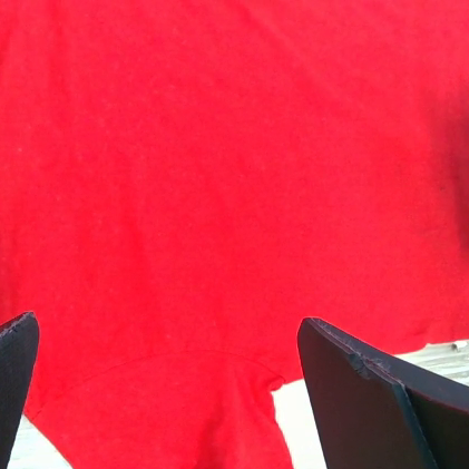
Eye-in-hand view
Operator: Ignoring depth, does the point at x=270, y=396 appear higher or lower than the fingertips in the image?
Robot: The point at x=270, y=396 is lower in the image.
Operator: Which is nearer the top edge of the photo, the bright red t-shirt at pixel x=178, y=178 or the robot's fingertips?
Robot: The bright red t-shirt at pixel x=178, y=178 is nearer the top of the photo than the robot's fingertips.
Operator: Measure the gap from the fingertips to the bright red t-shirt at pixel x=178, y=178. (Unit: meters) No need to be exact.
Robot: 0.22 m away.
